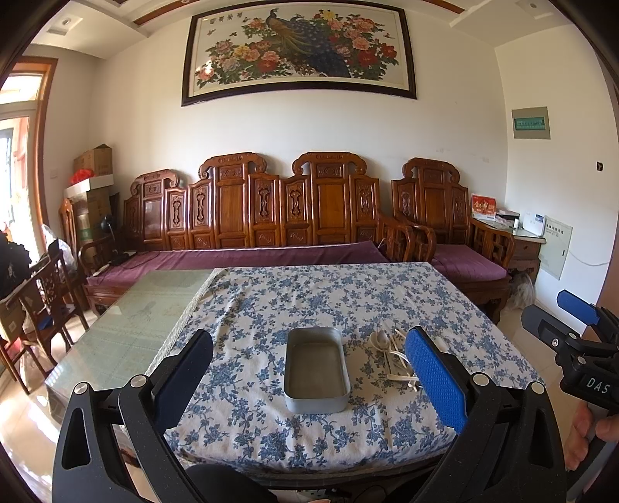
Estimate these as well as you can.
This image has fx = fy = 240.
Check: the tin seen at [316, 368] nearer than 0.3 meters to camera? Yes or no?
No
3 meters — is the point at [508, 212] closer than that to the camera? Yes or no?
Yes
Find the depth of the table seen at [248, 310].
0.728 meters
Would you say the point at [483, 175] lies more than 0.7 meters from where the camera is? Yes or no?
Yes
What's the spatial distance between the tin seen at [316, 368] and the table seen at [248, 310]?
0.323 meters
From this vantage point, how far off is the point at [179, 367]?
0.078 meters
